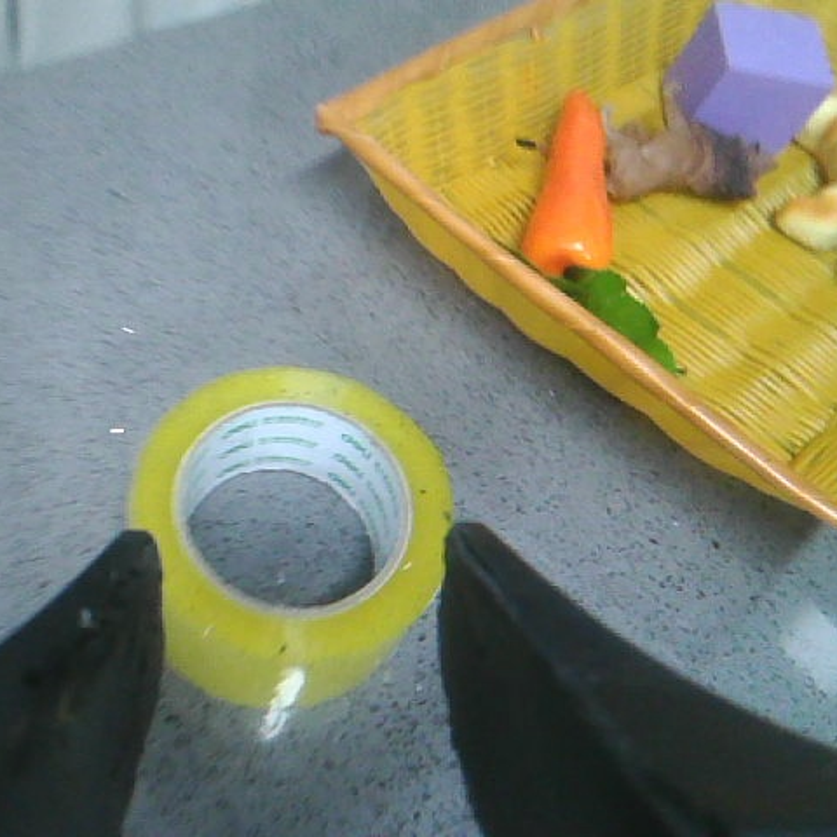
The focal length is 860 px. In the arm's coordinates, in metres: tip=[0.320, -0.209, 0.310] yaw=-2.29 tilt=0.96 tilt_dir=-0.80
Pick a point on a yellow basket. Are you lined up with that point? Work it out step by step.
Yellow basket: pixel (755, 313)
Spot straight below the gripper: (197, 830)
Offset right in the image ≈ 0.259 m
Offset up in the image ≈ 0.241 m
Image right, in the arm's axes = (cos(yaw), sin(yaw)) = (cos(-2.29), sin(-2.29)) = (-0.659, -0.752)
Image up, in the arm's axes = (-sin(yaw), cos(yaw)) = (0.752, -0.659)
Move = offset right * image right + offset up * image up = 0.259 * (-0.659, -0.752) + 0.241 * (0.752, -0.659) = (0.011, -0.354) m
New position = tip + move = (0.320, -0.209) + (0.011, -0.354) = (0.331, -0.563) m
Length of the move = sqrt(0.011^2 + (-0.354)^2) = 0.354 m
Lined up (within 0.02 m)? 0.354 >= 0.02, so no
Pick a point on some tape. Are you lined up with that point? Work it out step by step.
Tape: pixel (309, 422)
Spot straight below the gripper: (197, 830)
Offset right in the image ≈ 0.027 m
Offset up in the image ≈ 0.131 m
Image right, in the arm's axes = (cos(yaw), sin(yaw)) = (cos(-2.29), sin(-2.29)) = (-0.659, -0.752)
Image up, in the arm's axes = (-sin(yaw), cos(yaw)) = (0.752, -0.659)
Move = offset right * image right + offset up * image up = 0.027 * (-0.659, -0.752) + 0.131 * (0.752, -0.659) = (0.081, -0.107) m
New position = tip + move = (0.320, -0.209) + (0.081, -0.107) = (0.401, -0.316) m
Length of the move = sqrt(0.081^2 + (-0.107)^2) = 0.134 m
Lined up (within 0.02 m)? 0.134 >= 0.02, so no
